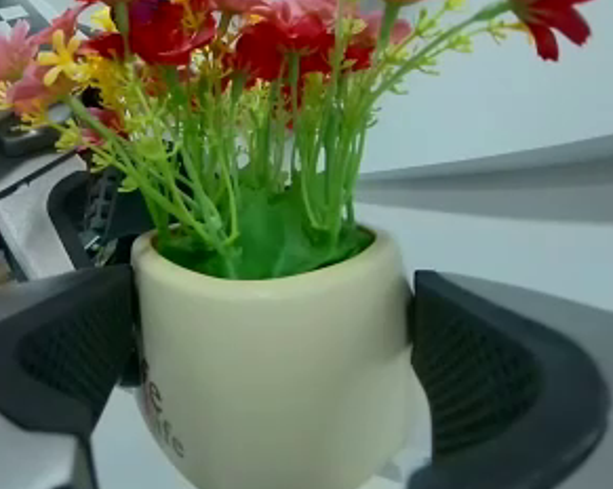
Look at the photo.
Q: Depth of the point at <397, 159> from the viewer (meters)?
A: 1.524 meters.
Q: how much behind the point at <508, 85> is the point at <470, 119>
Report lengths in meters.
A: 0.181 meters.
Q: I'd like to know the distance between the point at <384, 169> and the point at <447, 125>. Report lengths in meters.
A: 0.519 meters.
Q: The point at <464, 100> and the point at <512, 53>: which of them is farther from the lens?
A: The point at <464, 100>.
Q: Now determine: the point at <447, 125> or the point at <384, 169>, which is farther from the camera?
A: The point at <384, 169>.
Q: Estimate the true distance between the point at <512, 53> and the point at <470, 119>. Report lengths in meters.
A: 0.266 meters.
